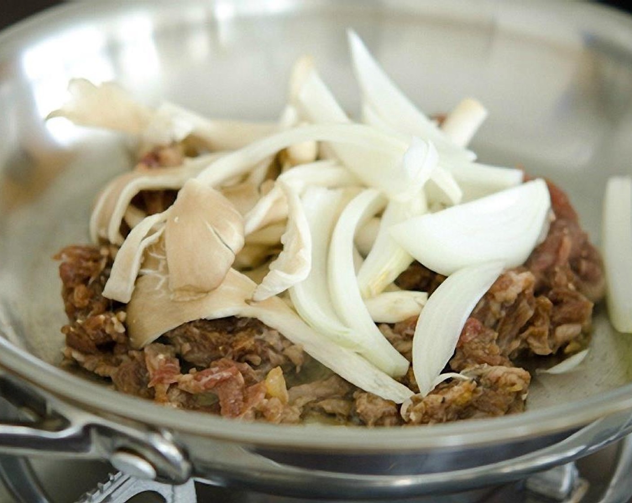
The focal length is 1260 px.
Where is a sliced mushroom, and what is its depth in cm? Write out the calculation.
Position in the image: (133, 187)
Opposite edges: (89, 224), (220, 154)
Size in the image = √((220 - 89)² + (224 - 154)²) = 149 px
Real size ≈ 6.0 cm
Depth = focal length · real size / size in the image = 1260 · 6.0 / 149 = 50.7 cm
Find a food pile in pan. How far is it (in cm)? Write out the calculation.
Position in the image: (324, 260)
Opposite edges: (59, 252), (601, 283)
Size in the image = √((601 - 59)² + (283 - 252)²) = 543 px
Real size ≈ 20.8 cm
Depth = focal length · real size / size in the image = 1260 · 20.8 / 543 = 48.3 cm
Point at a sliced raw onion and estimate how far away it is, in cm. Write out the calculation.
Position in the image: (351, 289)
Opposite edges: (345, 207), (375, 365)
Size in the image = √((375 - 345)² + (365 - 207)²) = 161 px
Real size ≈ 6.0 cm
Depth = focal length · real size / size in the image = 1260 · 6.0 / 161 = 47.0 cm
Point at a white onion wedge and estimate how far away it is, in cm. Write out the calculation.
Position in the image: (372, 143)
Opposite edges: (201, 171), (431, 148)
Size in the image = √((431 - 201)² + (171 - 148)²) = 231 px
Real size ≈ 9.3 cm
Depth = focal length · real size / size in the image = 1260 · 9.3 / 231 = 50.7 cm
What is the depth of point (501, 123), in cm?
61.0
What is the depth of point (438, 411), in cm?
43.8
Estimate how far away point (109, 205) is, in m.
0.514
